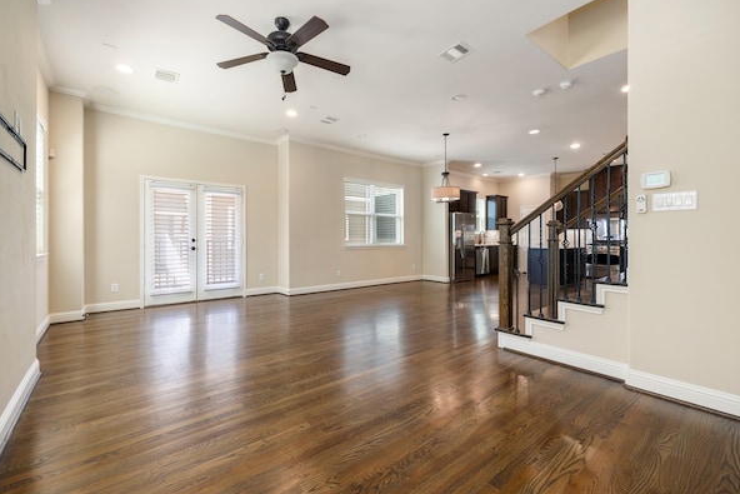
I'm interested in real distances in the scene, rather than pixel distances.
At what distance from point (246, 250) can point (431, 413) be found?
4937 mm

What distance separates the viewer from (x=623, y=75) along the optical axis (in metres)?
3.93

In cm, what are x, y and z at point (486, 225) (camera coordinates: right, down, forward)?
(353, -66, 1041)

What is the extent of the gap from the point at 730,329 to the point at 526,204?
29.1ft

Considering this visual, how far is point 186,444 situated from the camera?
5.97 feet

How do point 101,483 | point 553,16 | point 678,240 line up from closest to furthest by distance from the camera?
1. point 101,483
2. point 678,240
3. point 553,16

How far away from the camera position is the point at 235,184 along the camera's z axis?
6.04 metres

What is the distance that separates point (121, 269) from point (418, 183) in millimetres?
6491

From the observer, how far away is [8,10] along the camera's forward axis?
191 cm

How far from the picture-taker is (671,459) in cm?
177

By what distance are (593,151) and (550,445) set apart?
24.4ft

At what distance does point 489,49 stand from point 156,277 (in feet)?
18.2

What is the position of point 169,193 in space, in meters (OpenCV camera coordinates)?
(-3.26, -0.88, 5.39)

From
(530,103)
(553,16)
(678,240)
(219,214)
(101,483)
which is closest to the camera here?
(101,483)

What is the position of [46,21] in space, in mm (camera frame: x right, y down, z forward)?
(-2821, -1964, 2837)

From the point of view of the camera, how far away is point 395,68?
3.73 meters

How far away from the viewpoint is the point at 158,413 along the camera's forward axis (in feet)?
7.03

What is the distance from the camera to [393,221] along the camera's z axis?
8.33 meters

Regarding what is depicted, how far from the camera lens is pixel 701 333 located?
89.1 inches

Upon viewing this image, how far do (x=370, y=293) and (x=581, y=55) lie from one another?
15.9 ft

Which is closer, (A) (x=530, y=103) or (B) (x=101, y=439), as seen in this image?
(B) (x=101, y=439)

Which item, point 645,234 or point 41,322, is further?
point 41,322
